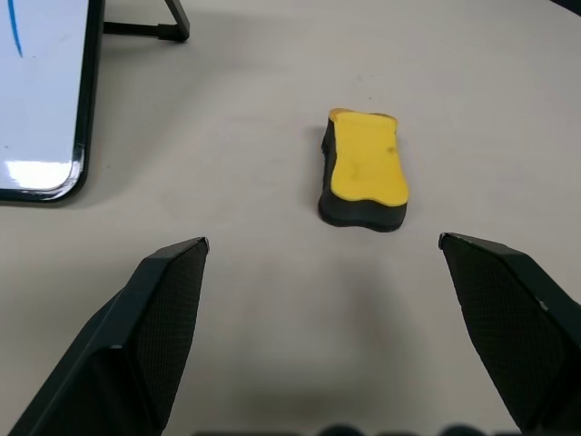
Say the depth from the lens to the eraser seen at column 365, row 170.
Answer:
7 inches, roughly.
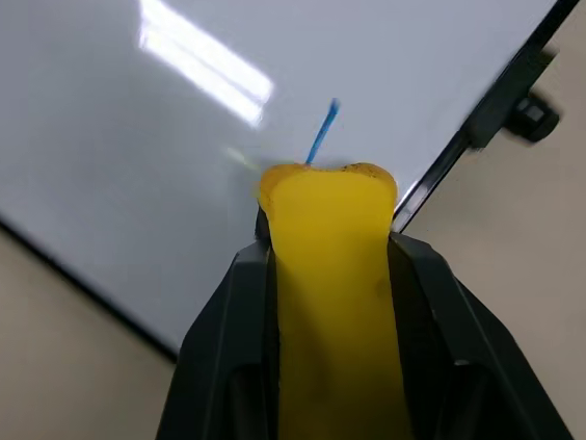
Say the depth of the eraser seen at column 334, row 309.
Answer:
3 inches, roughly.
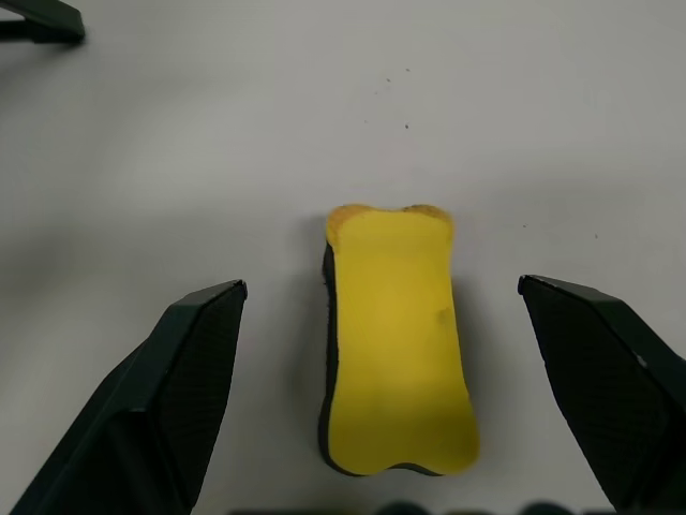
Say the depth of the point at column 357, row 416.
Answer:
4 inches, roughly.
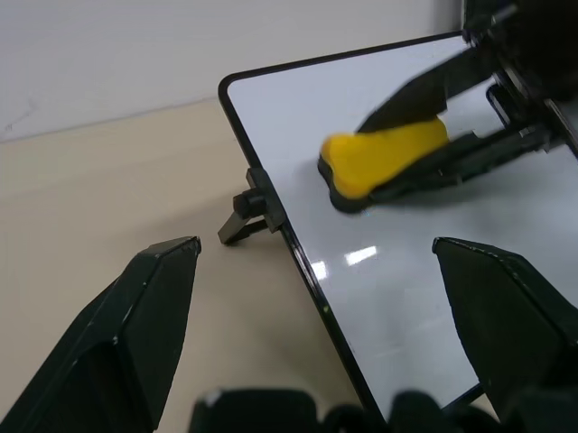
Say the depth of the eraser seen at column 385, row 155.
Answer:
7 inches, roughly.
